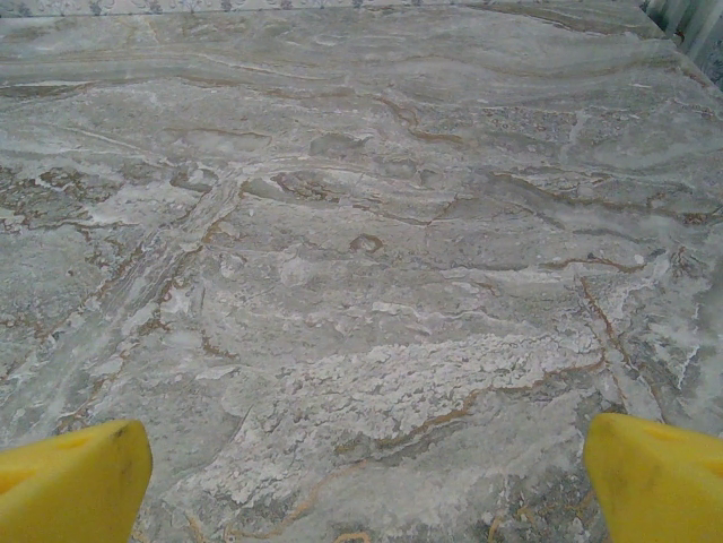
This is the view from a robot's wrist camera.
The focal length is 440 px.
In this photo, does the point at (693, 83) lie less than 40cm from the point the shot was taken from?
yep
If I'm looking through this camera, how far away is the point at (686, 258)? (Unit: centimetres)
roughly 19.7cm
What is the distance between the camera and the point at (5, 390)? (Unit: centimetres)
roughly 16.4cm
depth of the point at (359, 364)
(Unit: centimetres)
roughly 16.9cm
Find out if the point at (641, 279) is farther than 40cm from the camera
nope
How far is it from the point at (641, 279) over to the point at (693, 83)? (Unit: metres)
roughly 0.182m
